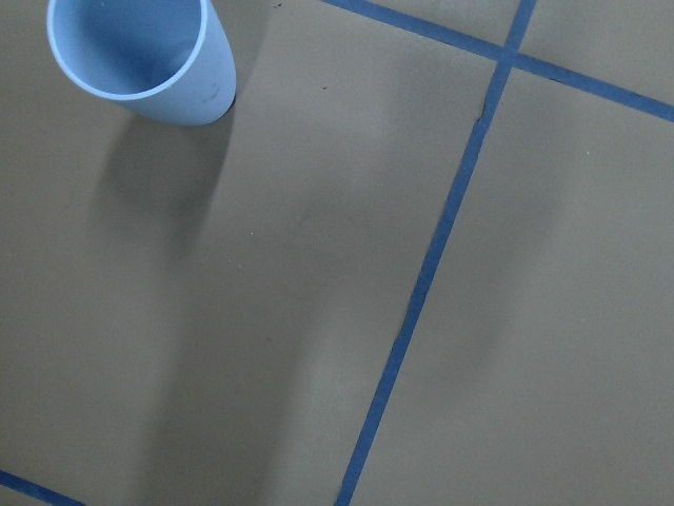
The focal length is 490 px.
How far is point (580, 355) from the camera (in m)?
0.327
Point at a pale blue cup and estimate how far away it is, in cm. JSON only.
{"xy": [155, 57], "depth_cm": 32.2}
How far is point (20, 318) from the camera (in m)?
0.343
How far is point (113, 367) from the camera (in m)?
0.341
